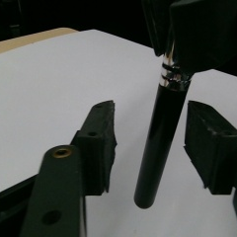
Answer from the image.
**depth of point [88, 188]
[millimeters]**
Approximately 81 millimeters.

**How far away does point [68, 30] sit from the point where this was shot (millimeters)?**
Approximately 577 millimeters.

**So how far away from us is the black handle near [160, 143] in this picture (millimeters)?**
Approximately 95 millimeters.

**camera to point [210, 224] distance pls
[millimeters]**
Approximately 176 millimeters.

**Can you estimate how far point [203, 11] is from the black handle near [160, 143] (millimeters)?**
Approximately 55 millimeters.

